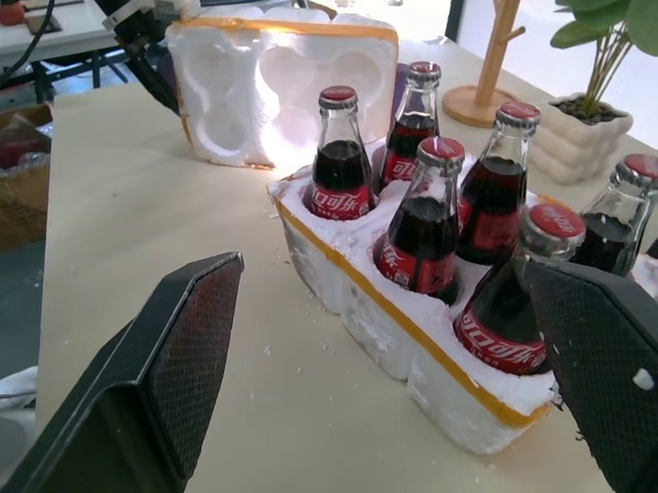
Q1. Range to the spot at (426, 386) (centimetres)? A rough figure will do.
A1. Approx. 27 cm.

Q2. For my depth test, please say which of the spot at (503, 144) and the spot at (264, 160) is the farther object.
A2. The spot at (264, 160).

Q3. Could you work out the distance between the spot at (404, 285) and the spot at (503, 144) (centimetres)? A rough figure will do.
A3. Approx. 11 cm.

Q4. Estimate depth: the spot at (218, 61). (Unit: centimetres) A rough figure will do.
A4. Approx. 44 cm.

